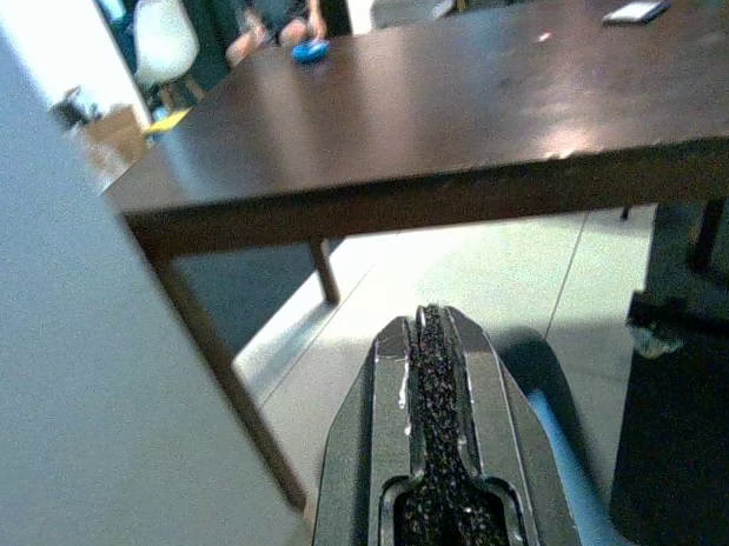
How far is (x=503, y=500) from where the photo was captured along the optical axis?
0.202 feet

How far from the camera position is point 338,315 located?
126.0cm

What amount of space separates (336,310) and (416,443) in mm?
1214

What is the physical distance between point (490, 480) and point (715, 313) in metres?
1.172

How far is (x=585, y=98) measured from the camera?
49.9 centimetres

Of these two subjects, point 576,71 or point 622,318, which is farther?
point 622,318

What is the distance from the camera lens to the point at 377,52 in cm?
87.5

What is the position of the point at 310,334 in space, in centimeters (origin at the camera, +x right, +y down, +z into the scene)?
(-13.9, 15.9, 122.8)

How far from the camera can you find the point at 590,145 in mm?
421

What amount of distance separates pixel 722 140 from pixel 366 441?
1.500ft

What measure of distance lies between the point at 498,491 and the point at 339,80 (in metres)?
0.843

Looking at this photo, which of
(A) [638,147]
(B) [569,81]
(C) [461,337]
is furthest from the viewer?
(B) [569,81]

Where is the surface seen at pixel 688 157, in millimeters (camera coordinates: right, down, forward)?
(277, -99, 402)

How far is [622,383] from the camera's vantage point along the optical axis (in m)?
0.944

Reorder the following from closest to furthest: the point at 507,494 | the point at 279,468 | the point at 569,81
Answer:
the point at 507,494, the point at 569,81, the point at 279,468

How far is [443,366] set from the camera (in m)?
0.082

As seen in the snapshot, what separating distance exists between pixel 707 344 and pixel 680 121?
2.215ft

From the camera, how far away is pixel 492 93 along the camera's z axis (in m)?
0.571

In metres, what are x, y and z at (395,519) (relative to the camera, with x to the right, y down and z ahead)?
(0.004, 0.033, 0.064)

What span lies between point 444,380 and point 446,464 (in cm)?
1.4

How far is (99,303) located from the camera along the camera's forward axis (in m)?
0.430

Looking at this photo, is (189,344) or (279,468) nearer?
(189,344)

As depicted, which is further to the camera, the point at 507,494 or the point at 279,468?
the point at 279,468
